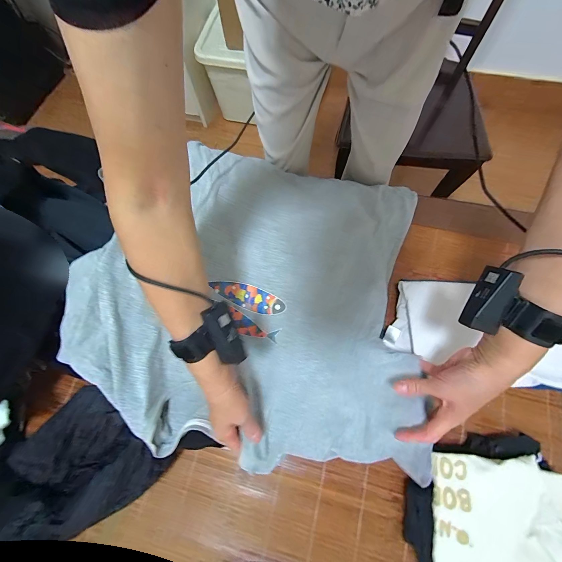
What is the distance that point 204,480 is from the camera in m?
0.447

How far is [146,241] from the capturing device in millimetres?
265

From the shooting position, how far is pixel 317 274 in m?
0.478

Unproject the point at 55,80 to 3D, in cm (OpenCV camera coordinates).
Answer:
(-126.4, -112.0, 146.8)

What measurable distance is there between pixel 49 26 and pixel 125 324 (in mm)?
2073

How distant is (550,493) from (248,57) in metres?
0.849

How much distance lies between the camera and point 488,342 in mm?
302

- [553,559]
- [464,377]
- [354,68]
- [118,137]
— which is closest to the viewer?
[118,137]

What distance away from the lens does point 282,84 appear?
0.490 metres

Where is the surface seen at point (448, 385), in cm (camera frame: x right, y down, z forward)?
(19.8, 12.4, 31.0)

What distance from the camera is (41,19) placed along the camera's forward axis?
4.678 feet

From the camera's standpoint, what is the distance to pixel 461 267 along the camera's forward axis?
0.570 metres

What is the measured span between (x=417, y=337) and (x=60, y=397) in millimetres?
669

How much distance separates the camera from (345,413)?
428mm

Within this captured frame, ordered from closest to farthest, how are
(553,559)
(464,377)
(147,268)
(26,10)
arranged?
(147,268) → (464,377) → (553,559) → (26,10)

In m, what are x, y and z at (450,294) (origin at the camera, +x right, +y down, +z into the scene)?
(0.301, 0.023, 0.466)

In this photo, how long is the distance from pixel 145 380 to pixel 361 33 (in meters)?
0.633

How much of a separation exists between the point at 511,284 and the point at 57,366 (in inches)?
29.08

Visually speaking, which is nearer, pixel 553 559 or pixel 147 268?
pixel 147 268

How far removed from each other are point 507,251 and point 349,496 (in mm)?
554

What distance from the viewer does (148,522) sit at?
1.425ft

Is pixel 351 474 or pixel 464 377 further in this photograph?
pixel 351 474

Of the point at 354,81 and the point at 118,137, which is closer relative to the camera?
the point at 118,137
